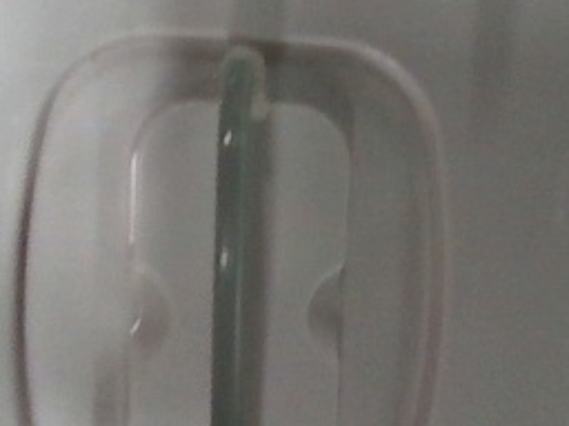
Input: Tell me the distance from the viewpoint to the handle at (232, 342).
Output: 23.2 cm
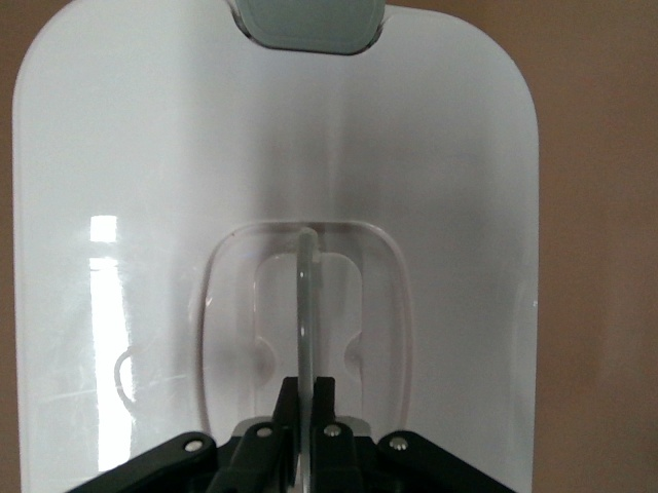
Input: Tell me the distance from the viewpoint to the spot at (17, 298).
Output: 17.1 cm
